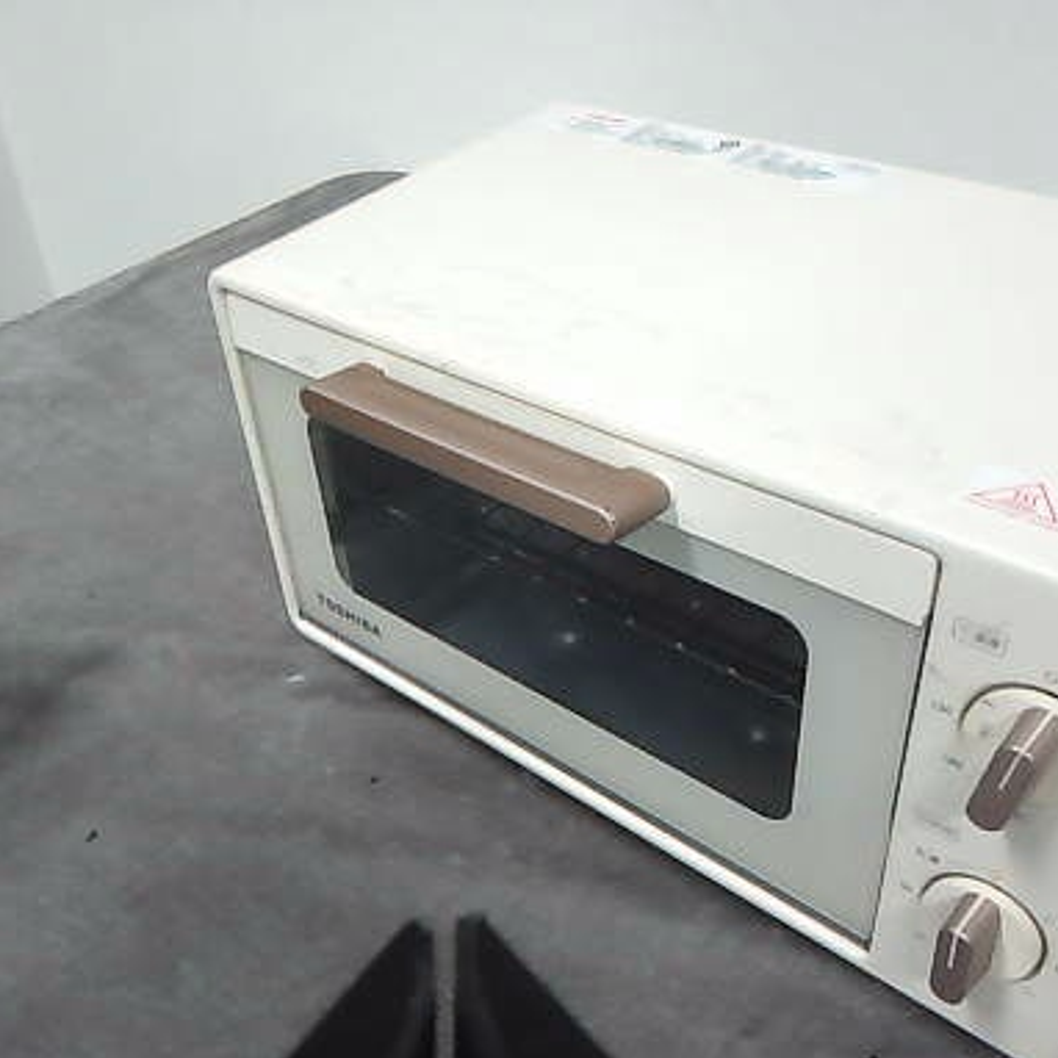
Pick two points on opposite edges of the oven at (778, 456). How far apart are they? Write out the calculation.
Real size: about 26.2 cm
Opposite edges: (577, 792), (943, 182)
Size in the image = sqrt((943 - 577)^2 + (792 - 182)^2) = 711 px
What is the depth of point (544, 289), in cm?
43.1
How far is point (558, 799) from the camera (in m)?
0.524
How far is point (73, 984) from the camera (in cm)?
47.8
